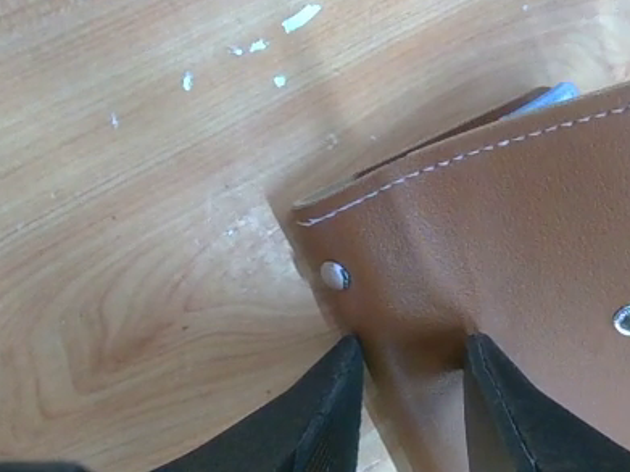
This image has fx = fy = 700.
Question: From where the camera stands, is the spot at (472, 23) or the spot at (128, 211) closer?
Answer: spot at (128, 211)

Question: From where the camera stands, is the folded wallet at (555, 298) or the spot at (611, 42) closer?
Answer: folded wallet at (555, 298)

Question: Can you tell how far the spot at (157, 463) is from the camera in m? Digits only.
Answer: 0.137

